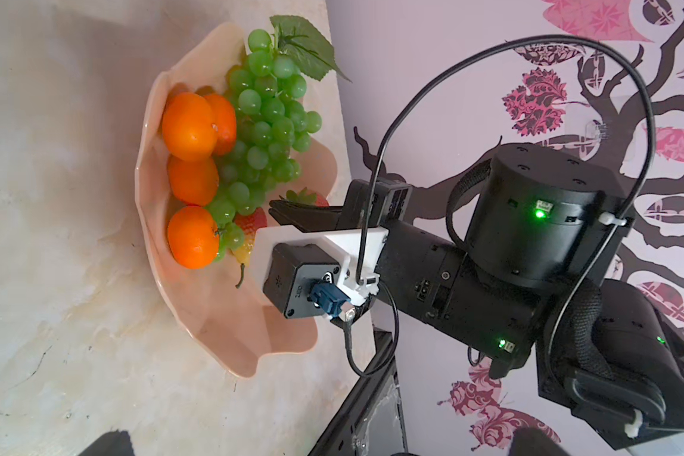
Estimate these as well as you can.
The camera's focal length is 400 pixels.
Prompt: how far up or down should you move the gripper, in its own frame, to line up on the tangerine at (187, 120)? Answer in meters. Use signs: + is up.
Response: 0.030

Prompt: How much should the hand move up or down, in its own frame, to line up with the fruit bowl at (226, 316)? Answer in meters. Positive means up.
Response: -0.117

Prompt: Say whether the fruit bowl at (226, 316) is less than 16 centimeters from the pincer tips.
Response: no

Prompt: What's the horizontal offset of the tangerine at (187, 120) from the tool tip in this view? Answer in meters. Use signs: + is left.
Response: 0.082

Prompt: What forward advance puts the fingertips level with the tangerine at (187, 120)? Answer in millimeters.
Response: 197

